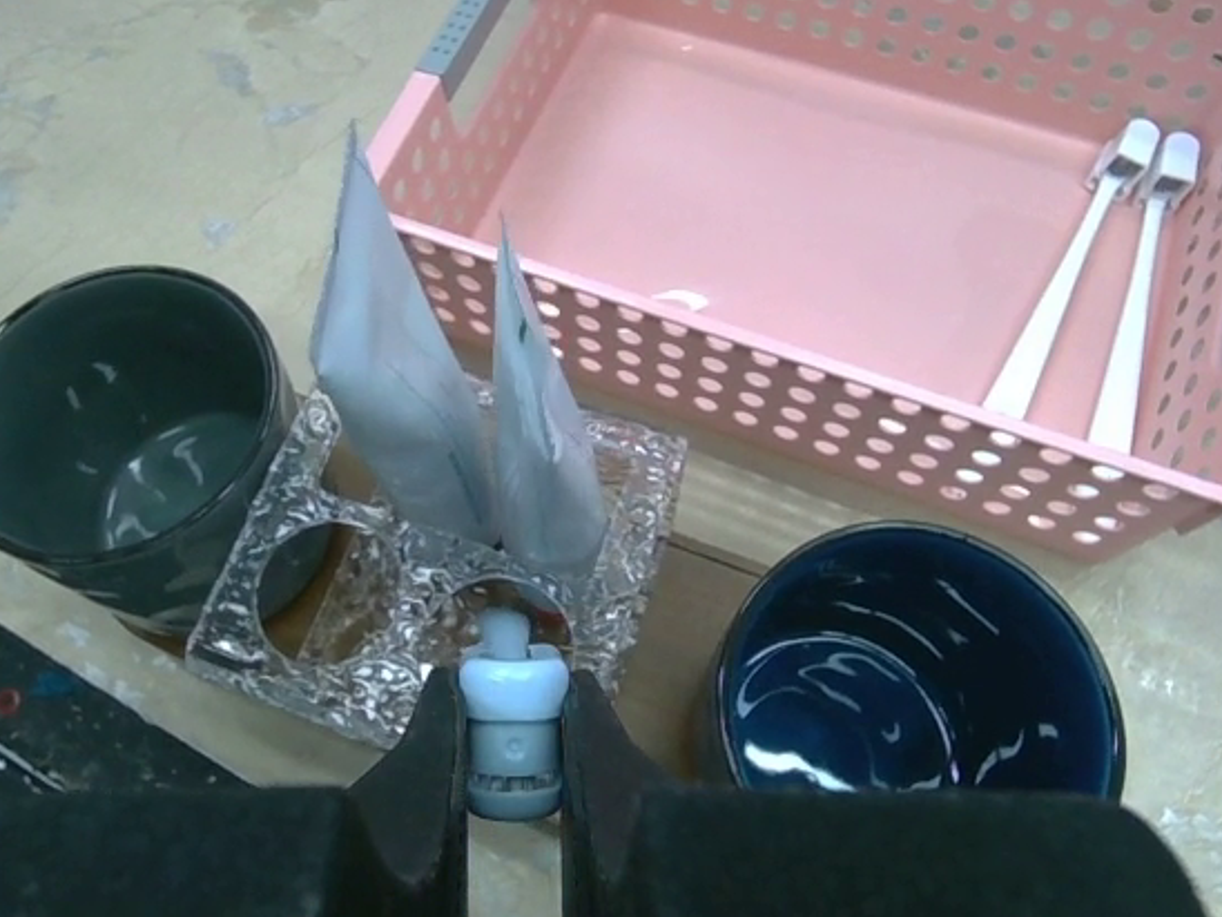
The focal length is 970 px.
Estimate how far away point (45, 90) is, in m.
0.47
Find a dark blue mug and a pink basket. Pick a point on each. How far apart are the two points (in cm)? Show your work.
Dark blue mug: pixel (913, 663), depth ≈ 27.6 cm
Pink basket: pixel (823, 380), depth ≈ 29.4 cm
Offset in the image plane ≈ 8.5 cm
Depth offset = 29.4 - 27.6 = 1.8 cm
Straight-line distance = √(offset in the image plane² + depth offset²) = √(8.5² + 1.8²) = 8.7 cm
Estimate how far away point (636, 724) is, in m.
0.30
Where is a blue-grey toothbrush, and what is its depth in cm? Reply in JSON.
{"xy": [511, 692], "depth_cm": 13.0}
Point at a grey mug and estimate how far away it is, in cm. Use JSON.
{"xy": [121, 449], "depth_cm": 32.4}
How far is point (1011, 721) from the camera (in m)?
0.24
